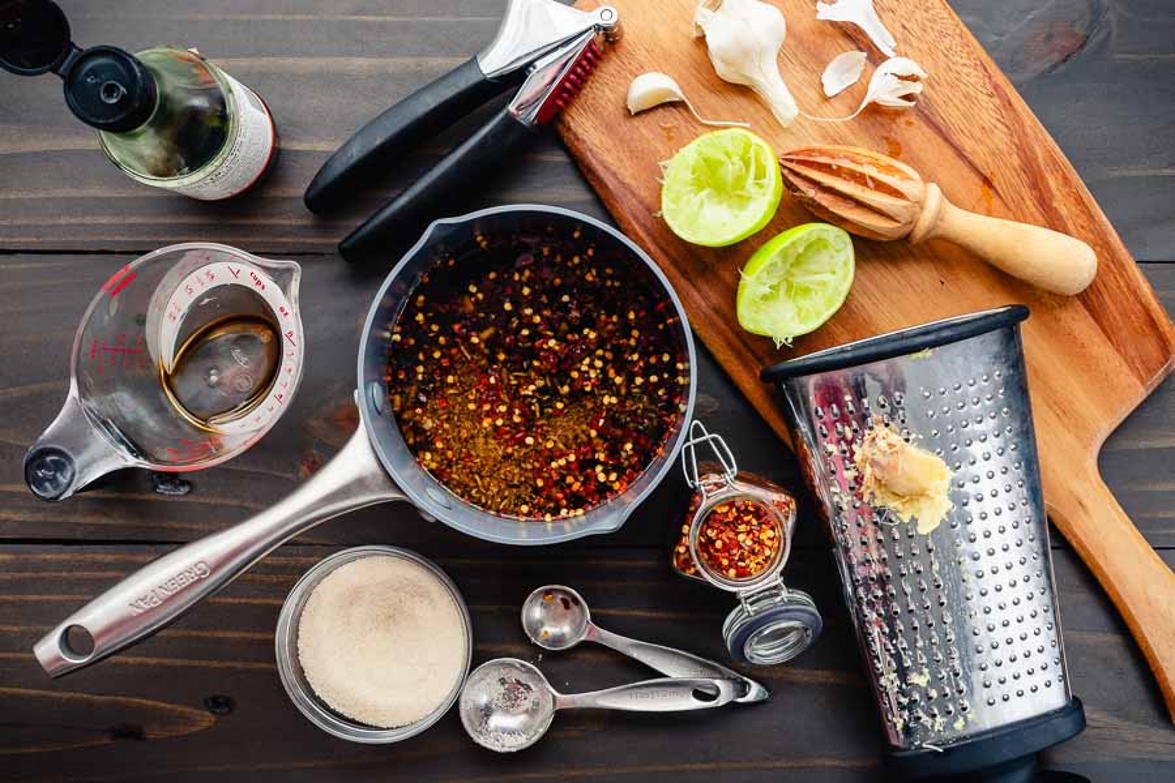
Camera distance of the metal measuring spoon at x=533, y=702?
Approximately 539 millimetres.

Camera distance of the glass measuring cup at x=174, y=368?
Approximately 519 millimetres.

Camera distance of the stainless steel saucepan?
Approximately 479 millimetres.

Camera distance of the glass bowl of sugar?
Approximately 538 millimetres.

